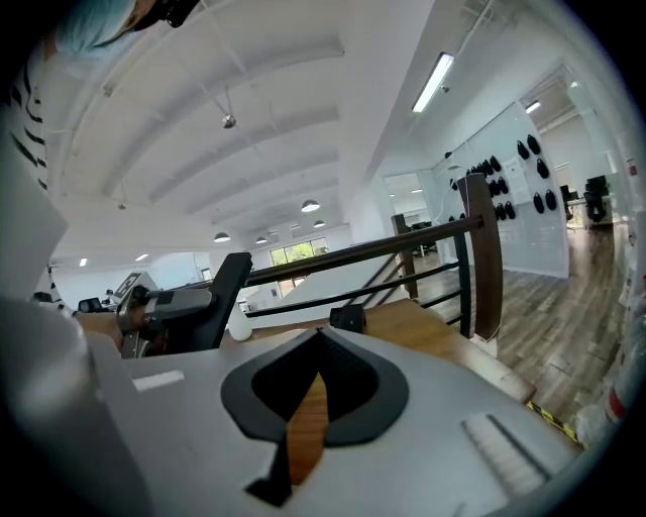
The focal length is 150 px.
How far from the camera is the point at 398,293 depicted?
2269 millimetres

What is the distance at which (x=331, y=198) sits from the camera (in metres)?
6.085

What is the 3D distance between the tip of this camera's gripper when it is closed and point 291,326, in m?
0.788

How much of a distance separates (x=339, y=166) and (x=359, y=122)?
9.006 feet

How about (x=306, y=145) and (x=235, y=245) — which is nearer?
(x=306, y=145)

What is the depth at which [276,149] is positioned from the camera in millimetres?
3681

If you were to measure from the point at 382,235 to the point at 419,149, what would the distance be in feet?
8.160

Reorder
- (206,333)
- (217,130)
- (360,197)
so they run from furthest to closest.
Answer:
(360,197) > (217,130) > (206,333)

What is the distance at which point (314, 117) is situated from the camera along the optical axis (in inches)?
114.63

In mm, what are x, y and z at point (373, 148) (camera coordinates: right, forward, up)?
(883, 2060, 1668)

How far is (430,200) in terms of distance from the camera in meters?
3.343

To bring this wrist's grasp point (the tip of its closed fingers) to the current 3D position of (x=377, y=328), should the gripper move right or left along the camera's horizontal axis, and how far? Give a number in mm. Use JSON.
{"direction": "right", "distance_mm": 268}

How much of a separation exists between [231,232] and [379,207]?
244.47 inches

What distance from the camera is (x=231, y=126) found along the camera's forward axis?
1.736m

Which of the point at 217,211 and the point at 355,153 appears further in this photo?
the point at 217,211

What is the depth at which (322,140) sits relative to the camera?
12.149 feet

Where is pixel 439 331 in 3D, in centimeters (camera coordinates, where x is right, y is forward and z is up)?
(42.3, 41.7, -26.9)

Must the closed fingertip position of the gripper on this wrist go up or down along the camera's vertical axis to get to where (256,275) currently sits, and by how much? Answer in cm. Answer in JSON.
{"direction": "down", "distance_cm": 7.6}

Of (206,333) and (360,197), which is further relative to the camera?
(360,197)

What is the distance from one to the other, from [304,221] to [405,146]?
184.54 inches

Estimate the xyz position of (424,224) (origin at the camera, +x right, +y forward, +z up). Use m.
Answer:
(3.155, 3.967, 0.883)

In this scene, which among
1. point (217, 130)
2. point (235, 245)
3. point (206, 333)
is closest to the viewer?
point (206, 333)

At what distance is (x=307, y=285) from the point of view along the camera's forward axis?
8.158ft

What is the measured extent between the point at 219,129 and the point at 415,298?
5.211m

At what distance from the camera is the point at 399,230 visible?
2196 millimetres

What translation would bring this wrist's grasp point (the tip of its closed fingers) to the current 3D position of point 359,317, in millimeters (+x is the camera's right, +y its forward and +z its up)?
(170, 456, -195)

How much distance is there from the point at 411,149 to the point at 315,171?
310.0 centimetres
